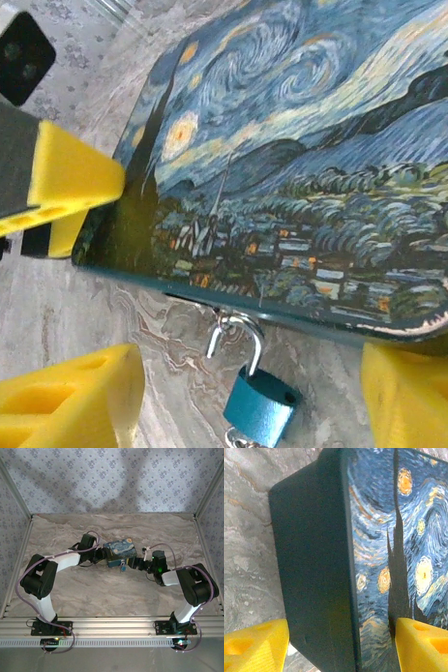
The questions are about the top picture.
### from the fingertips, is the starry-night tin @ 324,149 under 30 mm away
nope

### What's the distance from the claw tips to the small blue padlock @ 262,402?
54 mm

